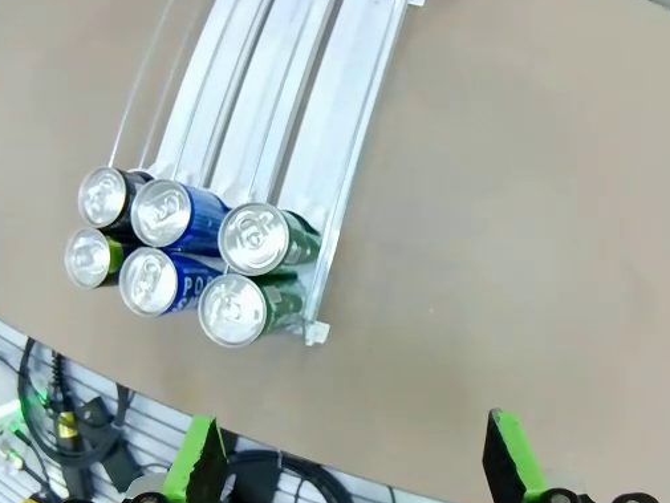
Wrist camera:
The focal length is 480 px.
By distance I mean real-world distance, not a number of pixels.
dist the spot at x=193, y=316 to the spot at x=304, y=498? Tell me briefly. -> Around 31.6 cm.
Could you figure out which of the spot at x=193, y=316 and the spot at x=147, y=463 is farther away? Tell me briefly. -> The more distant is the spot at x=147, y=463.
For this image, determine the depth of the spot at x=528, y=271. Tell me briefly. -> 43.5 cm.
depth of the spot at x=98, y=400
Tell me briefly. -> Roughly 66.6 cm from the viewpoint.
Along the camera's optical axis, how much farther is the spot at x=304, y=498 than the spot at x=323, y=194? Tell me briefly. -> Approximately 14.5 cm.
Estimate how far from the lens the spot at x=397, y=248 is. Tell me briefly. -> The depth is 45.6 cm.
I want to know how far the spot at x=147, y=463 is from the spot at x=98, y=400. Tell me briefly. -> Straight line: 12.4 cm.
